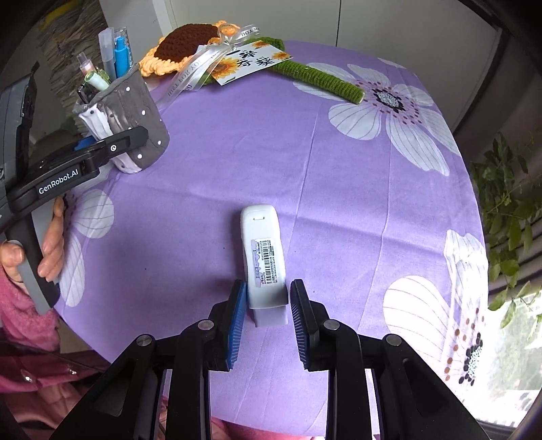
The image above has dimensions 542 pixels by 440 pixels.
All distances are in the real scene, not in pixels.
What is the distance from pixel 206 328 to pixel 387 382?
71mm

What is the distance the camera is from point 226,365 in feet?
0.22

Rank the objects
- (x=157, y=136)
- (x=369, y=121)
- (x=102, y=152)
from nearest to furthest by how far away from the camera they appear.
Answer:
(x=102, y=152)
(x=157, y=136)
(x=369, y=121)

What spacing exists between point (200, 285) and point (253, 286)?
0.140 ft

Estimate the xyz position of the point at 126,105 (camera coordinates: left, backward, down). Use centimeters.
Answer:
(12.2, -12.4, -10.8)

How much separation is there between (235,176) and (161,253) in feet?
0.28

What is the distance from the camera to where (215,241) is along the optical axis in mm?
148

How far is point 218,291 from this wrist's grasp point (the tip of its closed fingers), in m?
0.04

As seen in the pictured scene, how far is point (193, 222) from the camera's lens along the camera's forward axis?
0.15 m

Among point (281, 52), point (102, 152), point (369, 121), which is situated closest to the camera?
point (102, 152)

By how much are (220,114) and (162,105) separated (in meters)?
0.11

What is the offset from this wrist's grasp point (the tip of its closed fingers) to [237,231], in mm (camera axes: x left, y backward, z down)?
(24, -21, -36)

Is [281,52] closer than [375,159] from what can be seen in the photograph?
No

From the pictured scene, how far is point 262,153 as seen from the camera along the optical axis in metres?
0.18

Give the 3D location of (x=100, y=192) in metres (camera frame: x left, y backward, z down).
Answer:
(0.190, -0.176, -0.045)

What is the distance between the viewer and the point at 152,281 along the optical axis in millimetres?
138

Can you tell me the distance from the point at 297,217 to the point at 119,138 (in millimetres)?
154

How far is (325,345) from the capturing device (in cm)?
7.1

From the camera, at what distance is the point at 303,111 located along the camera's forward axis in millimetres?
201

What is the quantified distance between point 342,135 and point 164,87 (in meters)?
0.29

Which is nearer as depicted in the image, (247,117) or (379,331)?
(379,331)

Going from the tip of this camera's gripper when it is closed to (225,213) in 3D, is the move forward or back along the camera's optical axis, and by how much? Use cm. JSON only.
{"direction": "forward", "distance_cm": 2.7}

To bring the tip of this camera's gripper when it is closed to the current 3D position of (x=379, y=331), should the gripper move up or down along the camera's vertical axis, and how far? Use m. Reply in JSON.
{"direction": "down", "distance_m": 0.032}

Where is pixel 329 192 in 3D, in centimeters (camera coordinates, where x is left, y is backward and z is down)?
(-4.8, -15.8, -3.1)

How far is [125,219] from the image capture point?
0.16m

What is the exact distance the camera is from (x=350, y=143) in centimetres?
18.0

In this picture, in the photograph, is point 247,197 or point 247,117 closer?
point 247,197
